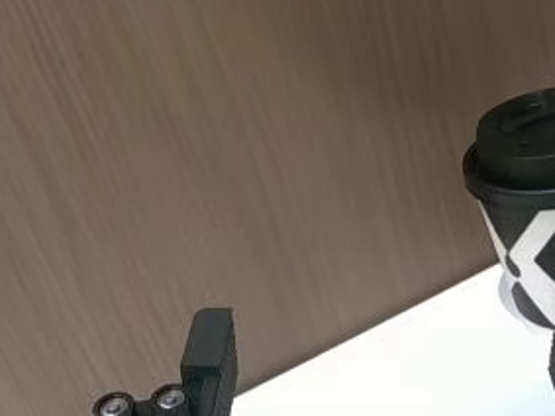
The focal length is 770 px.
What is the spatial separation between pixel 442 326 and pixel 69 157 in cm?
21.5

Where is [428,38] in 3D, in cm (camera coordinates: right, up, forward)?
(8.0, 8.9, 39.7)

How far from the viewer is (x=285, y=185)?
0.399 m

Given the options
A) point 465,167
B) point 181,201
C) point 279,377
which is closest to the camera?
point 465,167

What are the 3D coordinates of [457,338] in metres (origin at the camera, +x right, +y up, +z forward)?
(0.097, -0.070, 0.411)

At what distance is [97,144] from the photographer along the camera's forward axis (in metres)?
0.361

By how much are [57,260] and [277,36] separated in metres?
0.147

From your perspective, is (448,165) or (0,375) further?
(448,165)

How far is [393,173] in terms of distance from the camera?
1.367 ft

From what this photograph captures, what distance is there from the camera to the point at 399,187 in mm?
421

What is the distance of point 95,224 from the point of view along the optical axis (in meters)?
0.375

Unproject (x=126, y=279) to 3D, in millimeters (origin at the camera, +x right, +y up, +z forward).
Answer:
(-72, -35, 389)

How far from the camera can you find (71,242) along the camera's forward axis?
0.374 metres

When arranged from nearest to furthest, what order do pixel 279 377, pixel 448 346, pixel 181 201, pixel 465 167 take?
pixel 465 167 < pixel 181 201 < pixel 448 346 < pixel 279 377

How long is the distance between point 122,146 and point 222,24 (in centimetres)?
7.3

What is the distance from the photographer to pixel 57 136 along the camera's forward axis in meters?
0.355

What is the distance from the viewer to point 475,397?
1.209ft

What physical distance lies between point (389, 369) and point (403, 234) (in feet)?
0.246

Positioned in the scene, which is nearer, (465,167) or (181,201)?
(465,167)

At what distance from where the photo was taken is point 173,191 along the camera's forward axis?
381mm

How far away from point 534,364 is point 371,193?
12.2 centimetres

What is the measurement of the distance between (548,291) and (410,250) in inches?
3.86

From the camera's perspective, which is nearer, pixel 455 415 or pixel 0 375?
pixel 455 415
